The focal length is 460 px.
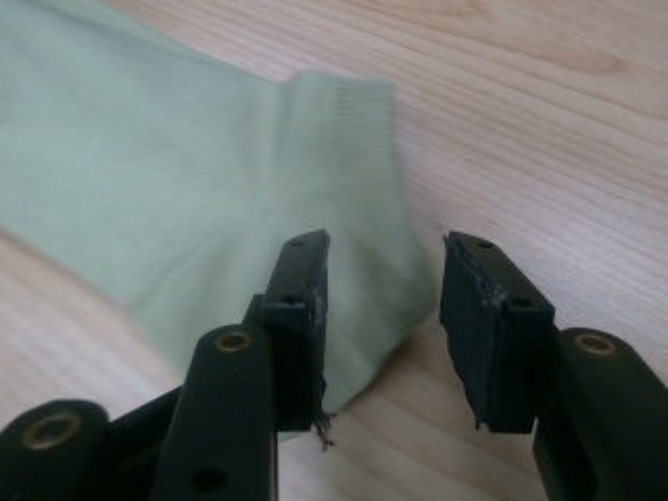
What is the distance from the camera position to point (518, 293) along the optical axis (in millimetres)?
73

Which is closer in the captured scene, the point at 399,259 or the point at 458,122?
the point at 399,259

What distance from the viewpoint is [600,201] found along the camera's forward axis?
5.25 inches

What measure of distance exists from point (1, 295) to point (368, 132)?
0.401 ft

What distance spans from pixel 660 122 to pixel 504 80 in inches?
1.95

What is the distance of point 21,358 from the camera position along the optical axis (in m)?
0.13

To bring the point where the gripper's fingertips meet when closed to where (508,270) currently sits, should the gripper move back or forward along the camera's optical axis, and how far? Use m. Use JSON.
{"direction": "back", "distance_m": 0.032}

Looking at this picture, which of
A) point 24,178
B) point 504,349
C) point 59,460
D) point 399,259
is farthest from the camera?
point 24,178

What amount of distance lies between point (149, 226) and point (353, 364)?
0.06 m

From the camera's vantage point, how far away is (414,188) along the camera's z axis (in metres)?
0.14

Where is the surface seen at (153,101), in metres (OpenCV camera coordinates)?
(-0.052, -0.043, 0.130)

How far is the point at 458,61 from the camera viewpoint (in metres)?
0.15

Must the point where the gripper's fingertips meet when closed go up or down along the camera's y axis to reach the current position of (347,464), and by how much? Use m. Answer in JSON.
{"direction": "down", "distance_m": 0.051}

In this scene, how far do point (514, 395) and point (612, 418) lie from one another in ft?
0.07

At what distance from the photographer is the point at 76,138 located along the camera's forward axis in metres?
0.13

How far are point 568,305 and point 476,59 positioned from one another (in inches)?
3.27

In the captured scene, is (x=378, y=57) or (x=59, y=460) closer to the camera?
(x=59, y=460)

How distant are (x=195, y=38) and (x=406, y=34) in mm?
71

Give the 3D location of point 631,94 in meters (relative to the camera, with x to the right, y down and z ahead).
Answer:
(0.094, -0.049, 0.141)

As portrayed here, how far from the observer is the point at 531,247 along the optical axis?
0.13 m

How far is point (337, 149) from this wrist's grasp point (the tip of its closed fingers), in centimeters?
4.4

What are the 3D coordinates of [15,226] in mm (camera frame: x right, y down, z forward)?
(-98, -7, 140)

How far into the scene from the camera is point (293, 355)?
7.4 cm

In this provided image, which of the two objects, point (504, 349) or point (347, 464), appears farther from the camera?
point (347, 464)

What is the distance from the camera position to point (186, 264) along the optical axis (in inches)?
4.51

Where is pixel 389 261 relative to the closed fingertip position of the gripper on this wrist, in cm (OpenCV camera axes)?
(0.3, -0.4, -0.1)

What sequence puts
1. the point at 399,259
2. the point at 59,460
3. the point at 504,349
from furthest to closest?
1. the point at 399,259
2. the point at 504,349
3. the point at 59,460
